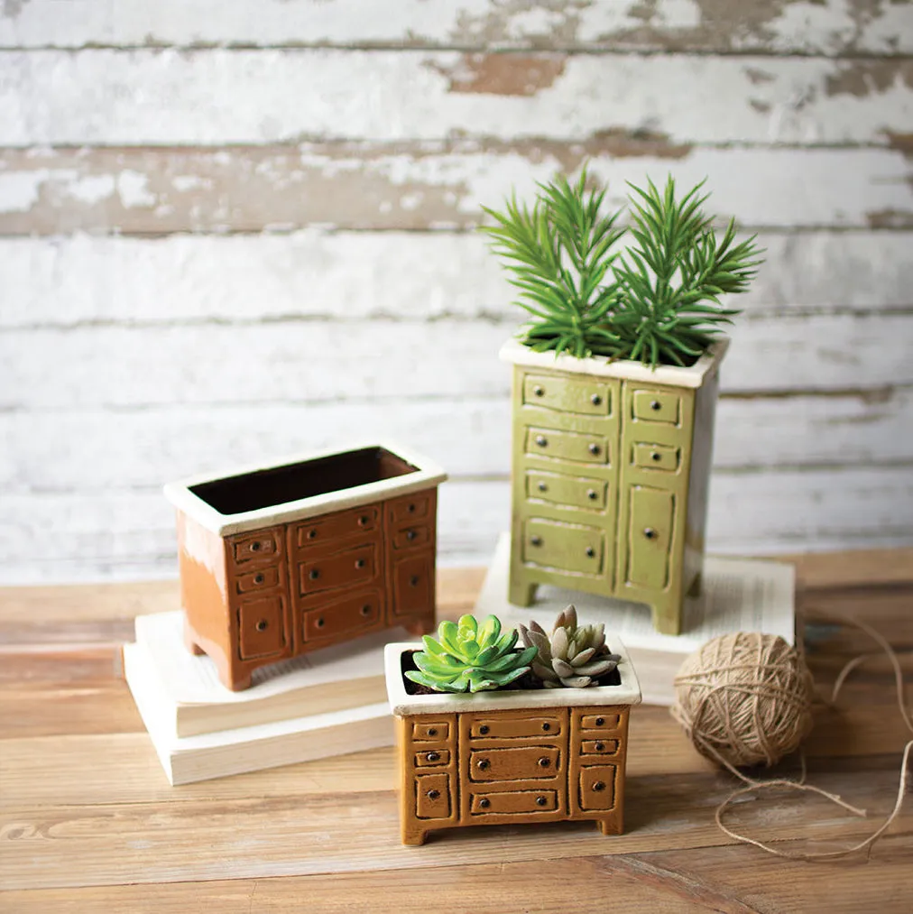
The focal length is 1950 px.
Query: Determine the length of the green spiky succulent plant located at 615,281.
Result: about 0.5 feet
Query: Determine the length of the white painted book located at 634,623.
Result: about 0.7 feet
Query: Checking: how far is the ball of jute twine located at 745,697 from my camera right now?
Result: about 3.7 feet
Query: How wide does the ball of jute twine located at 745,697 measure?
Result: about 0.3 feet
